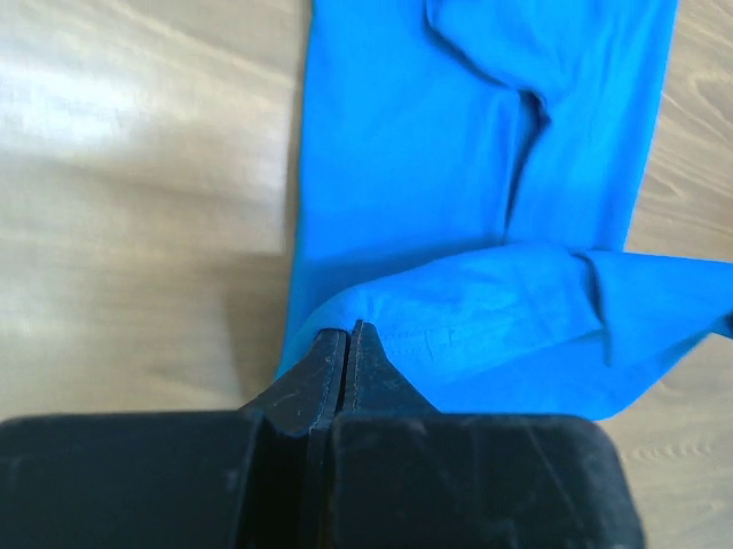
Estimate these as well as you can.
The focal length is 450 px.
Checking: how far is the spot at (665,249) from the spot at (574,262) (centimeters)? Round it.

18

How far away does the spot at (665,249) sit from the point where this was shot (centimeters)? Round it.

32

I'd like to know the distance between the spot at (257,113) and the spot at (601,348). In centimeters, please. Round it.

19

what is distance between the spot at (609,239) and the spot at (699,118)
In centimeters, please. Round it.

12

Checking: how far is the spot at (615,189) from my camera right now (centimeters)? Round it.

27

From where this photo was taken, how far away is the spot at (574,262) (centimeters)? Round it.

20

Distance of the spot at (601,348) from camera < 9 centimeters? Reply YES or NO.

NO

